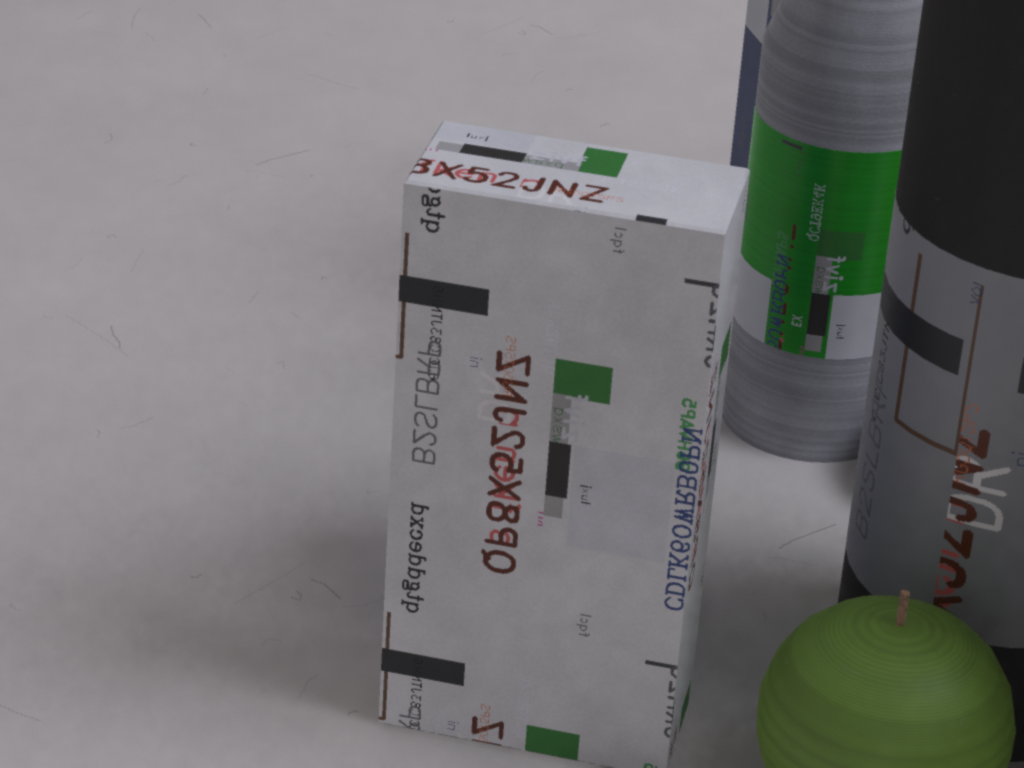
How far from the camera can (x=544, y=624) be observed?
0.80m

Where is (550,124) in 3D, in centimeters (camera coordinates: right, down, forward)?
(1.6, -10.6, 118.8)

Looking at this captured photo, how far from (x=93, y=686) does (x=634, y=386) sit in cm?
19.4

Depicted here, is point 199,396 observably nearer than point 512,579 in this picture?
No

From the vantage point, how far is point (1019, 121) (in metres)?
0.74

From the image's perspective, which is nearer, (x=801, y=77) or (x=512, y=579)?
(x=512, y=579)

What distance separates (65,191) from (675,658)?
409mm

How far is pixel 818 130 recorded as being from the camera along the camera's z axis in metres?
0.91

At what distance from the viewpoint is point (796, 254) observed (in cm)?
93.5

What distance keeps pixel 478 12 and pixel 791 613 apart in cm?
46.9

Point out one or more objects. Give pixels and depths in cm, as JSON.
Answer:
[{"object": "box", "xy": [555, 440], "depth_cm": 77.1}]

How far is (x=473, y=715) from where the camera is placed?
0.82m

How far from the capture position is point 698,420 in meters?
0.76

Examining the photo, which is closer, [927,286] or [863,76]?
[927,286]

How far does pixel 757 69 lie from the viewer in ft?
3.27

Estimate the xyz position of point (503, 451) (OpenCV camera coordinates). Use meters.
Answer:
(-0.002, 0.018, 0.776)

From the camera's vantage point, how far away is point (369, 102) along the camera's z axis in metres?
1.20

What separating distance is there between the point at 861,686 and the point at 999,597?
6.5 centimetres
